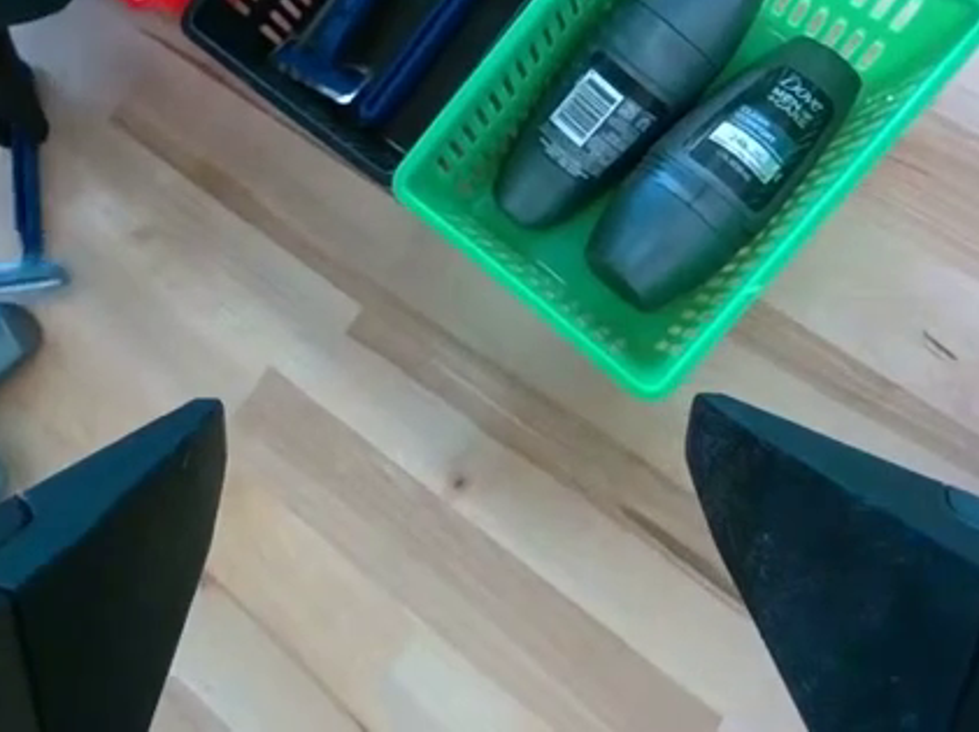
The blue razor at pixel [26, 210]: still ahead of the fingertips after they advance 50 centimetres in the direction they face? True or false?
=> false
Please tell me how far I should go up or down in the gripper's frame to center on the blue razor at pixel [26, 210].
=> 2.5 centimetres down
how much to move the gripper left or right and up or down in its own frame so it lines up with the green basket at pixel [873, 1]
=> 13.8 centimetres to the right, 6.4 centimetres up
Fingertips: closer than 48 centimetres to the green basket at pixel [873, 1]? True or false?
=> true
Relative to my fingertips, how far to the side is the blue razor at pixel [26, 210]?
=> 19.0 centimetres to the left
